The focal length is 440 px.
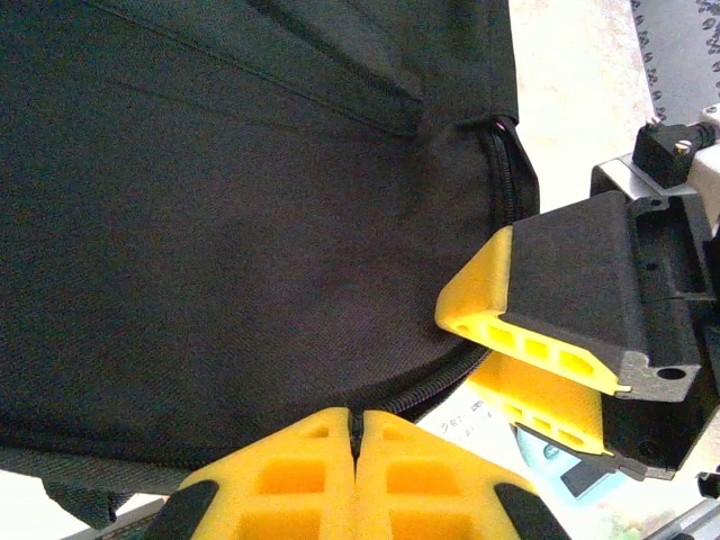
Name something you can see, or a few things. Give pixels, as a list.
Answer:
- student bag (226, 225)

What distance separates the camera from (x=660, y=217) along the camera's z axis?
0.139 m

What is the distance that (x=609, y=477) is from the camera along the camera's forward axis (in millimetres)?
377

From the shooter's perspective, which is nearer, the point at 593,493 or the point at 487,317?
the point at 487,317

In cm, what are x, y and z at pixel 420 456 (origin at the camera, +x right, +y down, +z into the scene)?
(1.1, 3.0, 7.2)

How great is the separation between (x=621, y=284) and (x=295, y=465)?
99 mm

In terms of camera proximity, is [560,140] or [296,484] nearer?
[296,484]

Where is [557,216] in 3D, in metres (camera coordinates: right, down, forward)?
(0.066, -0.019, 0.143)

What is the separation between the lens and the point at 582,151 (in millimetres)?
495

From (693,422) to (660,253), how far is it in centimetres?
4.9

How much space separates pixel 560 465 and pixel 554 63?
42.2 cm

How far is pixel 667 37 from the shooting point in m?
0.629

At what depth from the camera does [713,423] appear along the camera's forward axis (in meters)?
0.115

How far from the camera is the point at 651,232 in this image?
139mm

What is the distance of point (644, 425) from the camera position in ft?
0.500

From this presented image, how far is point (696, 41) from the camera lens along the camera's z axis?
1.968 feet

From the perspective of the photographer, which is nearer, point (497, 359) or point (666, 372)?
point (666, 372)

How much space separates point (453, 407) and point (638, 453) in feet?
0.713
